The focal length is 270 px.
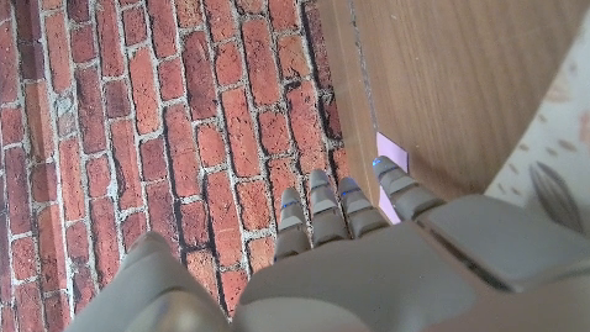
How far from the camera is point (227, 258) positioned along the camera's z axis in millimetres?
547

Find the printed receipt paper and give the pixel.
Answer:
[391,147]

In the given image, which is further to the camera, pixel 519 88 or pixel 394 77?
pixel 394 77

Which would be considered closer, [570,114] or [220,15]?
[570,114]

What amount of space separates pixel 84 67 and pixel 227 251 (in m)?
0.521

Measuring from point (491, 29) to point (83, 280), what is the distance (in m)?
0.755

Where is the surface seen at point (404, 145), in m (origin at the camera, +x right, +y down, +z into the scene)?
(0.083, -0.014, 0.220)

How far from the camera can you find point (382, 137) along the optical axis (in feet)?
0.895

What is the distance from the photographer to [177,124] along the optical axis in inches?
23.04

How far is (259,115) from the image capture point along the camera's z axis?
1.893ft

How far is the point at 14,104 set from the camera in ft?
1.997

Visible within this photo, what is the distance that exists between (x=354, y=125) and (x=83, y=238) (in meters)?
0.614

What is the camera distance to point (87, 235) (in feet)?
1.874

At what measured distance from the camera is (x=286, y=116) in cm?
57.4

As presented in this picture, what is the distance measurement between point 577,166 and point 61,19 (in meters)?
0.913

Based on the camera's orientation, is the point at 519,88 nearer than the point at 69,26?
Yes

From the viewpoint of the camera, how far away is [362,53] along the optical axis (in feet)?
0.976

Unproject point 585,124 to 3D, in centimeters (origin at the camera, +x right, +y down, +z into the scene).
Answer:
(6.5, -0.8, 6.7)
